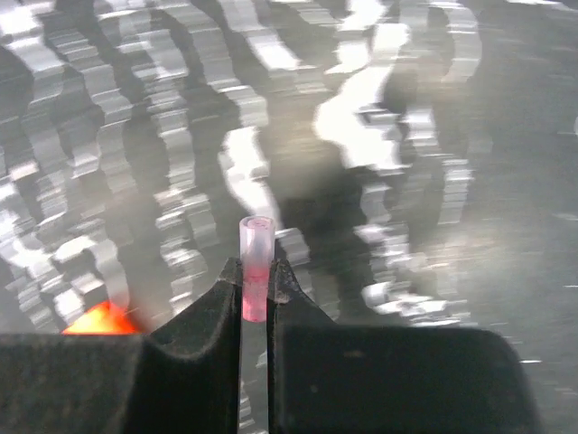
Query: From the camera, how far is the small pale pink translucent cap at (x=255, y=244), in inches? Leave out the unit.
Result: 5.5
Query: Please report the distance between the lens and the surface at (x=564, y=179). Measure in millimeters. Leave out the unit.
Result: 153
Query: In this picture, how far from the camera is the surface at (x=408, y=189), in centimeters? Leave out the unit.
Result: 16.5
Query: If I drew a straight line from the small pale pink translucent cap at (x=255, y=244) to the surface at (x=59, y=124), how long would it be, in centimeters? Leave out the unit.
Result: 12.6
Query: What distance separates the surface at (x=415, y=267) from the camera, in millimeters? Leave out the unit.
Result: 172
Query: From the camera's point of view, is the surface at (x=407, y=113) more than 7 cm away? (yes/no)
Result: Yes
